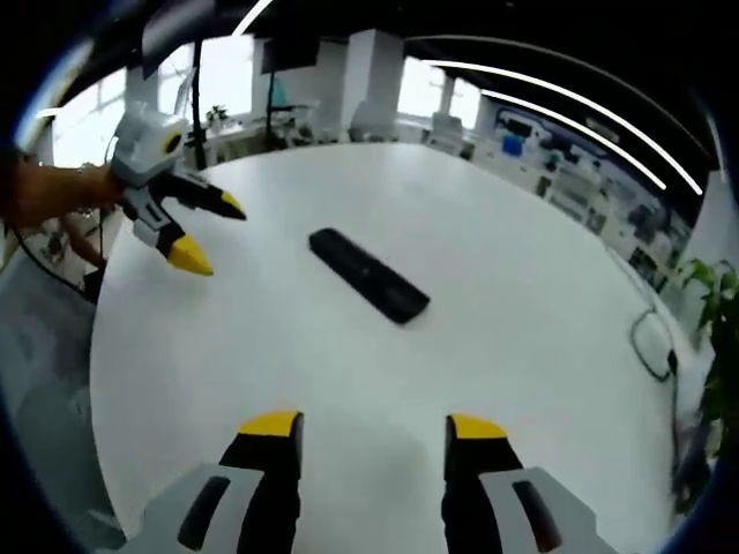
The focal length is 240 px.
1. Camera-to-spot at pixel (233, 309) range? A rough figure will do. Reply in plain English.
It's 19 cm away.
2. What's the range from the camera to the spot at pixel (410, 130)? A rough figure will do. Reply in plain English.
266 cm, roughly.
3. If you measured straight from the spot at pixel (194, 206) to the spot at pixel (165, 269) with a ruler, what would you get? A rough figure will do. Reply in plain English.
I get 9 cm.
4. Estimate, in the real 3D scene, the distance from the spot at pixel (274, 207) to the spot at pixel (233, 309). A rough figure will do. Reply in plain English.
I get 21 cm.
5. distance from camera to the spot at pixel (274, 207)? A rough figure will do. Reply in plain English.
The depth is 34 cm.
